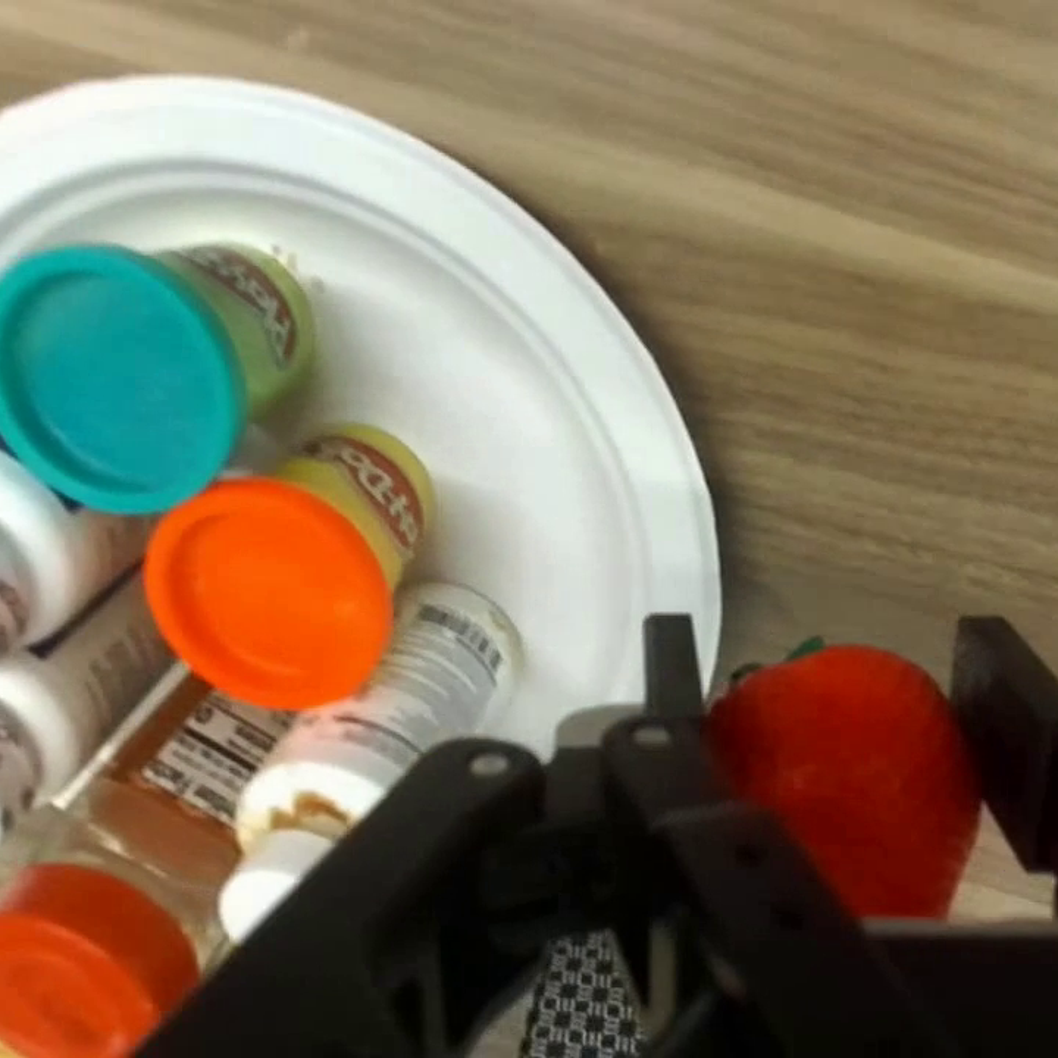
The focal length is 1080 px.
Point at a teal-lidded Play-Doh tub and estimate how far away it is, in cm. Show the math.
Location: (110, 379)
Endpoints: (144, 252), (147, 512)
Size in the image = sqrt((147 - 144)^2 + (512 - 252)^2) = 260 px
True size: about 4.9 cm
Distance = focal length * true size / size in the image = 1080 * 4.9 / 260 = 20.4 cm
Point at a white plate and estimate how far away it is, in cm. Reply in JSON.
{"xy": [526, 382], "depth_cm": 24.4}
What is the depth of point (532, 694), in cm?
28.4
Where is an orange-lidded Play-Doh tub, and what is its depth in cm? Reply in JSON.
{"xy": [271, 597], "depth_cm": 21.6}
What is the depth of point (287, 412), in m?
0.26
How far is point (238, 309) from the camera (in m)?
0.21
